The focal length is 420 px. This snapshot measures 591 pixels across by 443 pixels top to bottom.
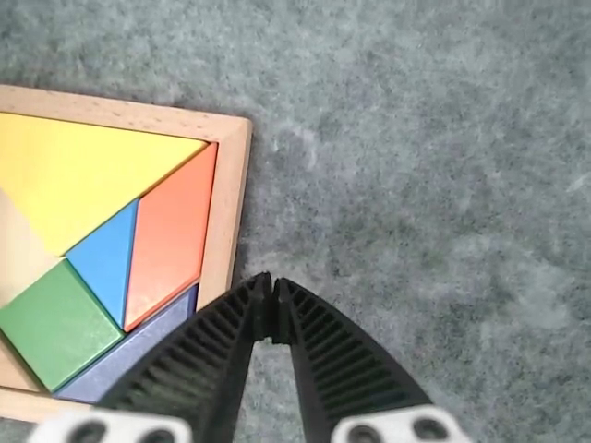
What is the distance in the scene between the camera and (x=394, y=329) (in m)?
0.16

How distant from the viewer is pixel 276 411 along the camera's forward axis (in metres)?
0.16

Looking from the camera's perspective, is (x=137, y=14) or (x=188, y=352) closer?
(x=188, y=352)

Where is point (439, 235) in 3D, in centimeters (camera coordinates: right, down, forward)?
(5.0, 0.5, 15.5)

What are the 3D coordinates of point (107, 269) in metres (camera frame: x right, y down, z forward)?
(-0.070, 0.017, 0.150)

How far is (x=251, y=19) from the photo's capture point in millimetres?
154

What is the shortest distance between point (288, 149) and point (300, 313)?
0.217ft

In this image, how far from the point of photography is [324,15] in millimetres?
153

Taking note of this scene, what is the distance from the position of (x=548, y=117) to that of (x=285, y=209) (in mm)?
101

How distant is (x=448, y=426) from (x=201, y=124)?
0.12 metres

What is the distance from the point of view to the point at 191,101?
15.6 centimetres

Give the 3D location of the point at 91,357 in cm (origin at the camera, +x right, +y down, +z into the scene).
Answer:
(-7.7, 4.9, 15.1)

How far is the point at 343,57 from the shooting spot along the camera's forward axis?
6.03 inches

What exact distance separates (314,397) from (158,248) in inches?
3.44

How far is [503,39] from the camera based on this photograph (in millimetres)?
151

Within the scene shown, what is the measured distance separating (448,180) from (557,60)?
0.06 m

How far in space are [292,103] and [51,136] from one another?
8.7 cm

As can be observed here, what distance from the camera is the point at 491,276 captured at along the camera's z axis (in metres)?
0.15

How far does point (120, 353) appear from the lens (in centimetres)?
15.1

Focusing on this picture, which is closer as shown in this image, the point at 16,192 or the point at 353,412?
the point at 353,412

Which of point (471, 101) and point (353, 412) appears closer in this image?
point (353, 412)
